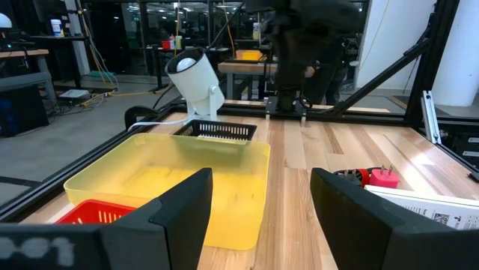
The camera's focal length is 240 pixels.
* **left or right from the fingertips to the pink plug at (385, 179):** right
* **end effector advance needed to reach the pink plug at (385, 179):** 24 centimeters
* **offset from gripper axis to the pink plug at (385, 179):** 21 centimeters to the right and 14 centimeters down
